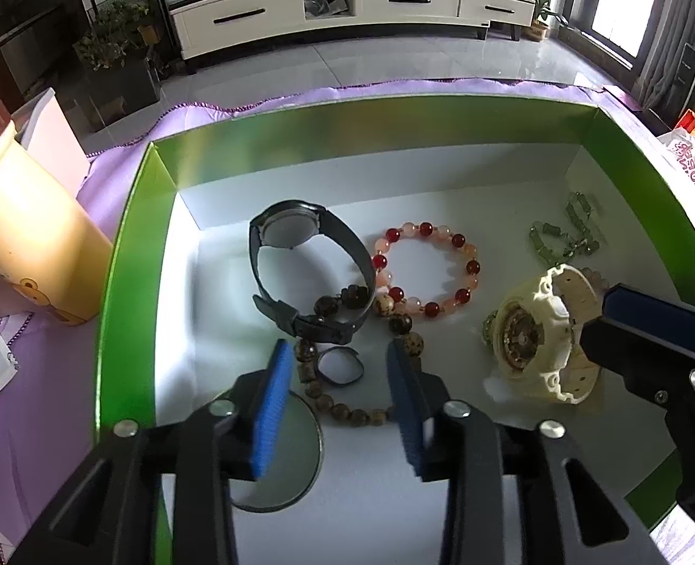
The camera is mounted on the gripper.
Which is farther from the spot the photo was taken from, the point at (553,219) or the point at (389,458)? The point at (553,219)
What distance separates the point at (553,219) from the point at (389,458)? Approx. 17.8 cm
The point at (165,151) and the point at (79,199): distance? Approx. 17.2 cm
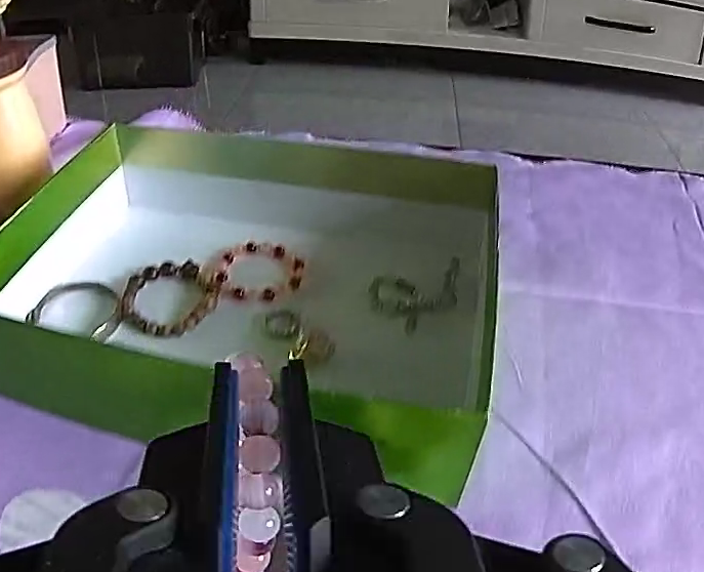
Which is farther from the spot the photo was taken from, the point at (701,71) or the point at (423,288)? The point at (701,71)
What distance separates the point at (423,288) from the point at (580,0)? Approx. 161.3 cm
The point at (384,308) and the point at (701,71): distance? Approx. 186.3 cm
